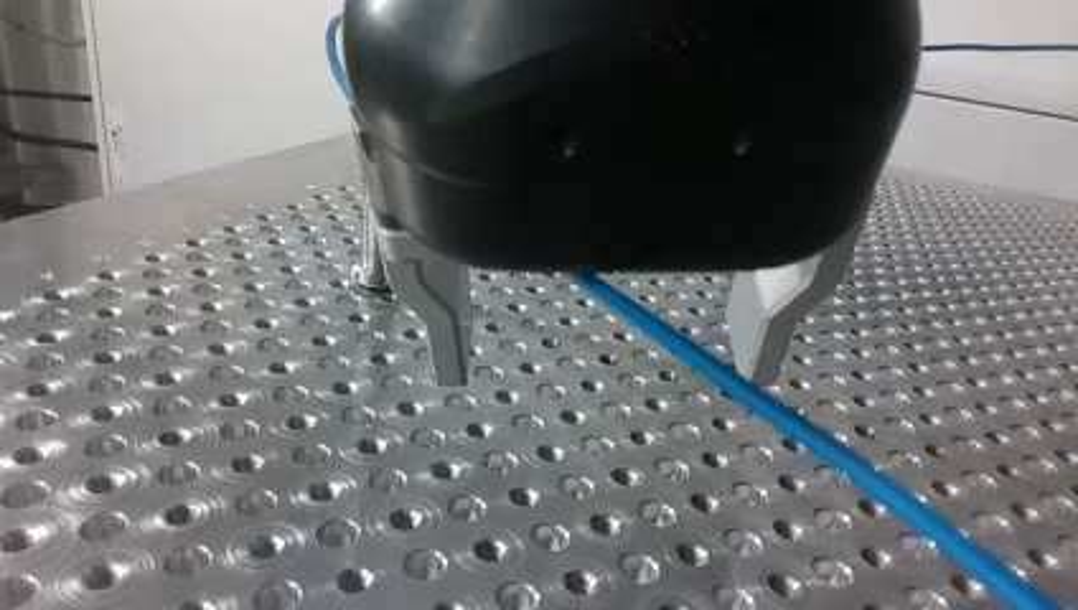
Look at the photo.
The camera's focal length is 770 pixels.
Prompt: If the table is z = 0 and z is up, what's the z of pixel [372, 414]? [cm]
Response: 0.0cm

